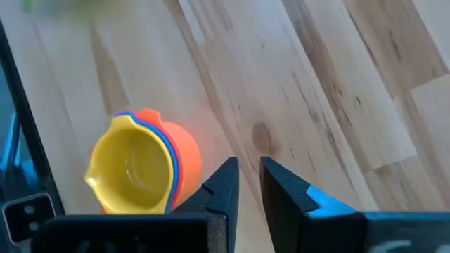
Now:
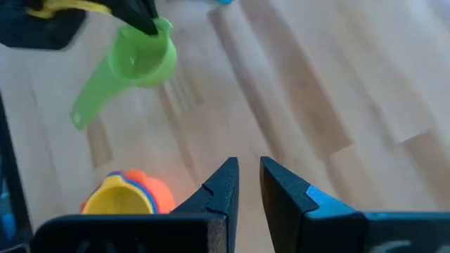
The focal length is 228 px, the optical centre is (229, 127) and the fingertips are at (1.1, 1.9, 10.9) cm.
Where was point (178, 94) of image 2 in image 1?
[198, 14]
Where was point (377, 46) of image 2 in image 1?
out of view
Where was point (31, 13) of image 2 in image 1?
out of view
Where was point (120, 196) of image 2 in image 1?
[133, 141]
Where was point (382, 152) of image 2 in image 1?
out of view
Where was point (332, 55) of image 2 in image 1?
out of view
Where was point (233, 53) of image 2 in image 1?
out of view
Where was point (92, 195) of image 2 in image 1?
[100, 138]
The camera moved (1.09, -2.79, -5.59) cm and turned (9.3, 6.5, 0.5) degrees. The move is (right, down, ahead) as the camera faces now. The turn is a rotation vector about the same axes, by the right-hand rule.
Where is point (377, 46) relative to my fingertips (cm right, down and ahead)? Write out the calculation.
Same point in image 1: out of view, so can't triangulate
Depth ≈ 26.7 cm
Right of the camera ≈ 17.5 cm
Down from the camera ≈ -9.6 cm
From the fingertips = (right, down, depth) - fingertips = (17.5, -9.6, 26.7) - (1.1, 1.9, 10.9) = (16.4, -11.5, 15.8) cm
Between the fingers? no
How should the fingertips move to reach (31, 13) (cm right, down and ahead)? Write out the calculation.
Same point in image 1: out of view, so can't triangulate
Depth ≈ 11.8 cm
Right of the camera = (x - centre x) × depth / focal length = (31 - 229) × 11.8 / 228 = -10.2 cm
Down from the camera = (y - centre y) × depth / focal length = (13 - 127) × 11.8 / 228 = -5.9 cm
From the fingertips = (right, down, depth) - fingertips = (-10.2, -5.9, 11.8) - (1.1, 1.9, 10.9) = (-11.3, -7.8, 0.9) cm
Between the fingers? no
